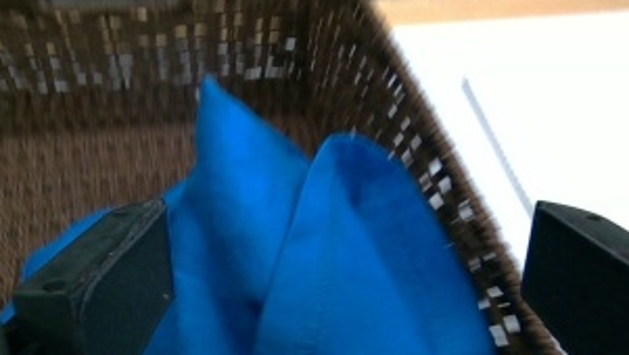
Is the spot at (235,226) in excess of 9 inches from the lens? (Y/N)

N

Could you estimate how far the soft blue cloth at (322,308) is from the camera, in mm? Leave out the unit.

136

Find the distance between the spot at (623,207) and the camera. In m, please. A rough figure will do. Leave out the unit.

0.31

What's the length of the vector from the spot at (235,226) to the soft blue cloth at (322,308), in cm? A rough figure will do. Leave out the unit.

4

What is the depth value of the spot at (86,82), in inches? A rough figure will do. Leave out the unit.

12

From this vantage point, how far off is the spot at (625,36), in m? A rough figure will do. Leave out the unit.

0.46

